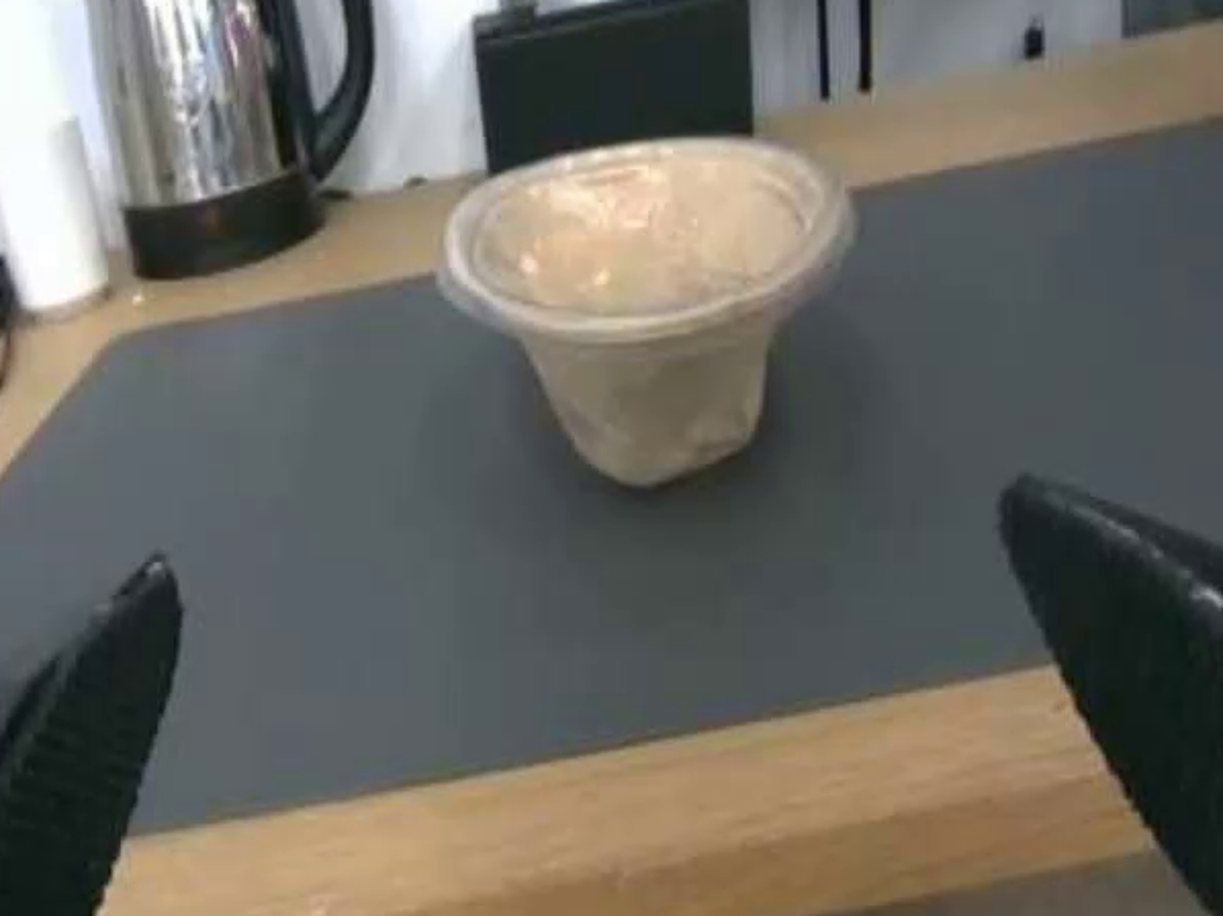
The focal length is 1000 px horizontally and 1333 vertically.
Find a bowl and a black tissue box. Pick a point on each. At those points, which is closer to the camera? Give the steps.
Bowl: pixel (647, 266), depth ≈ 44.4 cm
Black tissue box: pixel (641, 66), depth ≈ 71.9 cm
Compare the depths: 44.4 < 71.9
Closer: bowl
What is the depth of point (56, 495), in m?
0.447
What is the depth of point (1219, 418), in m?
0.328
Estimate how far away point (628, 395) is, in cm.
32.1
